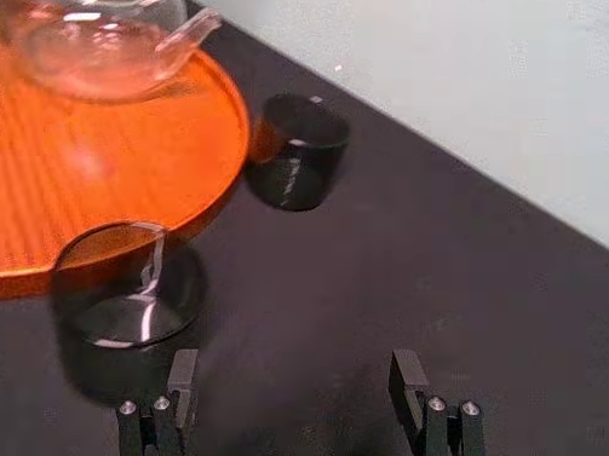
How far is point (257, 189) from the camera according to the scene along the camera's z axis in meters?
0.34

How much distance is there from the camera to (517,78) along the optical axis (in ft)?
1.35

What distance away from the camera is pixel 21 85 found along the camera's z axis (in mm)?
356

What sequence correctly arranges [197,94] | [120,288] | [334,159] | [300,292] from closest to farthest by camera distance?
[120,288]
[300,292]
[334,159]
[197,94]

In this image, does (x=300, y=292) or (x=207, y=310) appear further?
(x=300, y=292)

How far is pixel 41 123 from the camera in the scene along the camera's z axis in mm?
331

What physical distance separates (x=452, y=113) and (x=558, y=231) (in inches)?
5.62

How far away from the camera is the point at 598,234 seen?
431 mm

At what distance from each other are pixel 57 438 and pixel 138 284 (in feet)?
0.27

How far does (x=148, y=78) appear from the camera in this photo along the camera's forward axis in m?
0.36

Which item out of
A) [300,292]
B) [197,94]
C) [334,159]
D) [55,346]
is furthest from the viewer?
[197,94]

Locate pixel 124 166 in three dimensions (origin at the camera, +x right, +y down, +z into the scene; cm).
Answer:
(-12.5, -4.3, 32.3)

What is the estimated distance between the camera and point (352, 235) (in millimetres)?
345

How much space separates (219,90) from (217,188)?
132 mm

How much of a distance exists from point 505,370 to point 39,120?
357mm

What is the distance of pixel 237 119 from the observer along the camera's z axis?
0.40m

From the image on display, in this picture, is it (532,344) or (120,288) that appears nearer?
(120,288)

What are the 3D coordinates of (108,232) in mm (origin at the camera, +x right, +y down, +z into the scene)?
(-90, 2, 215)

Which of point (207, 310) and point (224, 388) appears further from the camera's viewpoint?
point (207, 310)

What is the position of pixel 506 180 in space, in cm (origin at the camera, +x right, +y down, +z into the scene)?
(19.0, -4.5, 45.7)

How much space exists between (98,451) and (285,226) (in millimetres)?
180

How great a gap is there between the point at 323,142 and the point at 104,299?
194 millimetres

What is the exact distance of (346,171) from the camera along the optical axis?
0.40 m
